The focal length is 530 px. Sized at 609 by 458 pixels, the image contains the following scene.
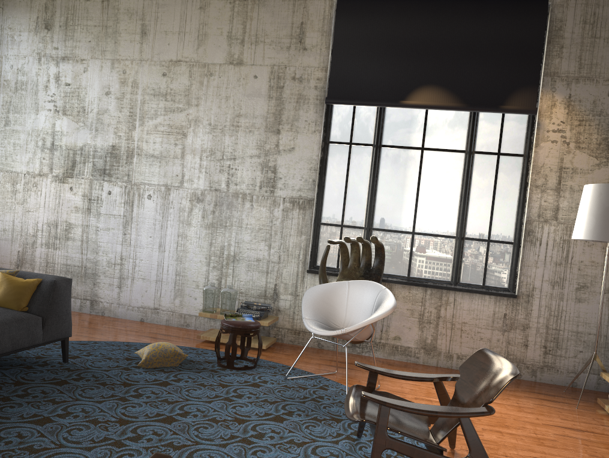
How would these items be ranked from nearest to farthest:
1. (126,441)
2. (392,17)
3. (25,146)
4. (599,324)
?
(126,441), (599,324), (392,17), (25,146)

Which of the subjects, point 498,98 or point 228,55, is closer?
point 498,98

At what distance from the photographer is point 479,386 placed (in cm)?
347

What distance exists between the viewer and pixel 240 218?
273 inches

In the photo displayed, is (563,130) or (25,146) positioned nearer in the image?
(563,130)

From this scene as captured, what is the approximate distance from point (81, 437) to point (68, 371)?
149 cm

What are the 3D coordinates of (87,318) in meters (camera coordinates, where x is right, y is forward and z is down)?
(-2.88, 7.04, 1.19)

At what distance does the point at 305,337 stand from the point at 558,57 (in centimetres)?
445

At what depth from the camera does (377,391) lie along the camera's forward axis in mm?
3816

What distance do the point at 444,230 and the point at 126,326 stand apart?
4.20m

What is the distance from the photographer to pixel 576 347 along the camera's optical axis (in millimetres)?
6044

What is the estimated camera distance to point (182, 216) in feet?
23.3

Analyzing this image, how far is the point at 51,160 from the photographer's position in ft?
24.7

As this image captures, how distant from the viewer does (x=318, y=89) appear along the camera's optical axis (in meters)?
6.73

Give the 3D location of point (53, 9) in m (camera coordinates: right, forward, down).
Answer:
(-3.52, 7.55, -3.07)

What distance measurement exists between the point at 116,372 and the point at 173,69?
13.6 ft

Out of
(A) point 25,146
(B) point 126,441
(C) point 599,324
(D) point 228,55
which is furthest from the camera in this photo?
(A) point 25,146

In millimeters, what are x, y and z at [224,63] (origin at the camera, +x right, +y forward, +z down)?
(-1040, 6999, -2150)

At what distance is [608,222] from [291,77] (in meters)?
3.97

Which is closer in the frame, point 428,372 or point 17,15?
point 428,372

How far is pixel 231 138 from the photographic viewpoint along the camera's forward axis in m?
6.96

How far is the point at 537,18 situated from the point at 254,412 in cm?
529

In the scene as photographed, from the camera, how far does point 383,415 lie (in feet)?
10.2
